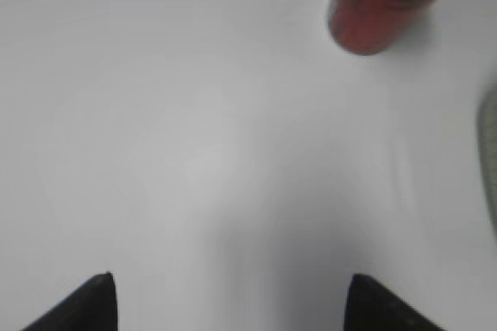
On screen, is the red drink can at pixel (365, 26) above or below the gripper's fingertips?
above
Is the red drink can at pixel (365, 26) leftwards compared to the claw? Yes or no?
no
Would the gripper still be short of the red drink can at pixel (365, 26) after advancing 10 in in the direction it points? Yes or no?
no
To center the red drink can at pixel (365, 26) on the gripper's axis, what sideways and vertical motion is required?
3.4 in right; 3.1 in up
